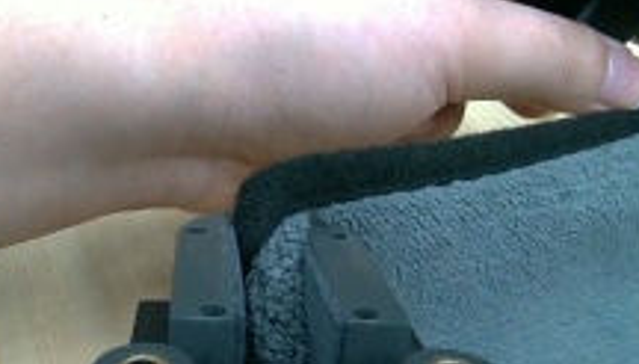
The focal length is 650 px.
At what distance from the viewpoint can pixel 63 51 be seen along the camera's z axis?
0.426ft

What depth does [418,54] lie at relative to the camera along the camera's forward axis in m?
0.15

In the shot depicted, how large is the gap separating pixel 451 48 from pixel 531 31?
0.02 meters

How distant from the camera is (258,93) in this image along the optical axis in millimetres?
144

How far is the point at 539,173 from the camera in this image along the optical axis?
166 mm

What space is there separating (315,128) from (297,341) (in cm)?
7.0

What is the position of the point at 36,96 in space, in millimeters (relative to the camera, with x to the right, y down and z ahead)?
(-59, -18, 130)

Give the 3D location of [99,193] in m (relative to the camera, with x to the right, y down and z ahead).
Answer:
(-0.054, 0.003, 0.152)

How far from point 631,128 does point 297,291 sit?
13.1 cm

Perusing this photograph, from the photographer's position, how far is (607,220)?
176 millimetres

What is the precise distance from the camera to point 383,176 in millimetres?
134

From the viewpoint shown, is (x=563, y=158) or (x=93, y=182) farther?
(x=563, y=158)

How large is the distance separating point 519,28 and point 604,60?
0.03 metres

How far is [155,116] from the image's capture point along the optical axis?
140mm

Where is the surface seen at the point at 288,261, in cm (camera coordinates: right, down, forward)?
(-0.5, 1.2, 9.8)

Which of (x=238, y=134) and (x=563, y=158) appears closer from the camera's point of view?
(x=238, y=134)

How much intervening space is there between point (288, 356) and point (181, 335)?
0.071ft

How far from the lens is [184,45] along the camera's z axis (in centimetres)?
13.6

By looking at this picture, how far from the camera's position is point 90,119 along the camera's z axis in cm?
13.6
